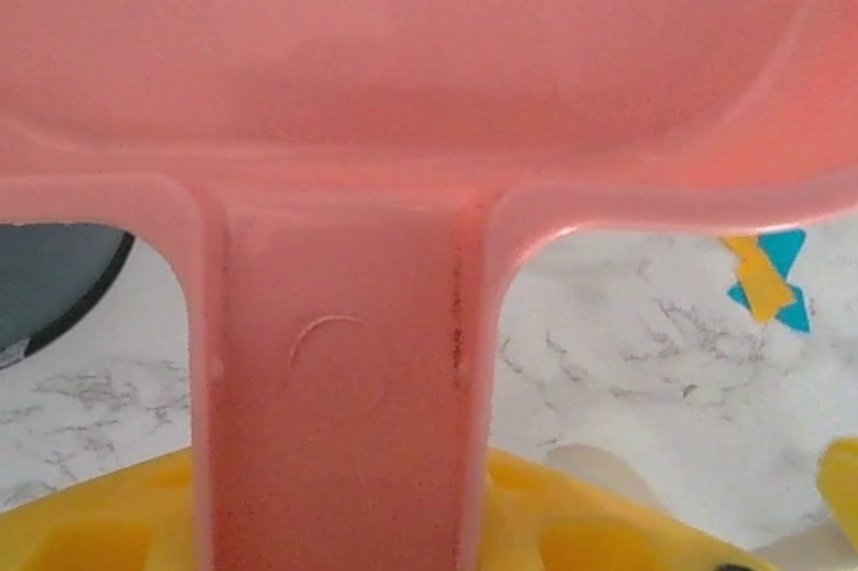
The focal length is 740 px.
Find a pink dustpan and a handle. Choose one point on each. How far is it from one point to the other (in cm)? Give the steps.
Pink dustpan: at (355, 51), depth ≈ 9.5 cm
Handle: at (342, 324), depth ≈ 5.9 cm
Gap in the image plane ≈ 3.2 cm
Depth gap = 9.5 - 5.9 = 3.6 cm
Distance = √(gap in the image plane² + depth gap²) = √(3.2² + 3.6²) = 4.8 cm
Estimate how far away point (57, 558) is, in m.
0.07
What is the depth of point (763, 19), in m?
0.09
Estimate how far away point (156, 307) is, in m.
0.41
